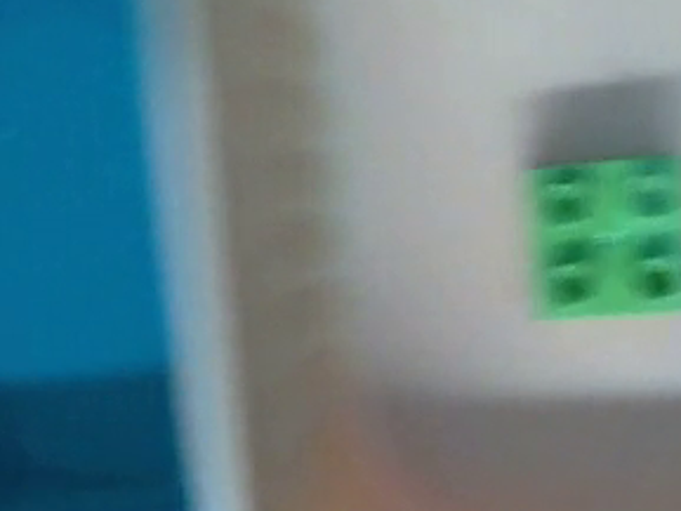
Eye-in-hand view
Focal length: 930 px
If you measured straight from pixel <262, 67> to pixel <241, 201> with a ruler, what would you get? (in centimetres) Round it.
Roughly 4 centimeters in a straight line.
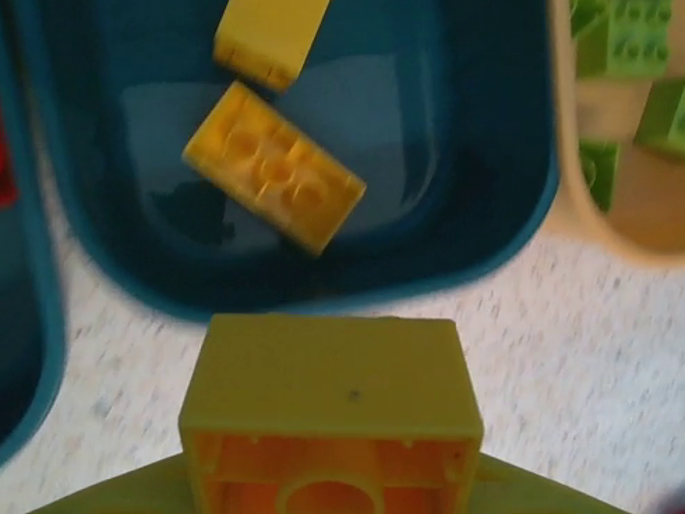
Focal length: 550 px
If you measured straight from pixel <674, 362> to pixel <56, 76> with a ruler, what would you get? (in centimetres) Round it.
Roughly 32 centimeters in a straight line.
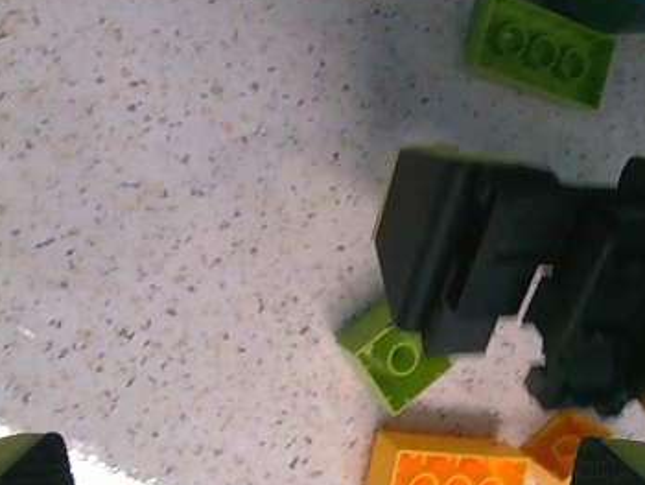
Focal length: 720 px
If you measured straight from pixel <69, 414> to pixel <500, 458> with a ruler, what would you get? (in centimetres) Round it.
Roughly 17 centimeters in a straight line.
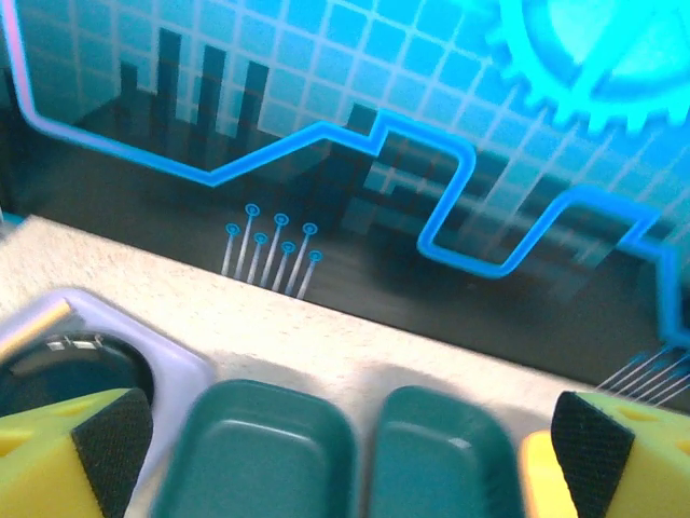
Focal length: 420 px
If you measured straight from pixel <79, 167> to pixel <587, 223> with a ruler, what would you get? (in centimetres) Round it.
Roughly 61 centimeters in a straight line.
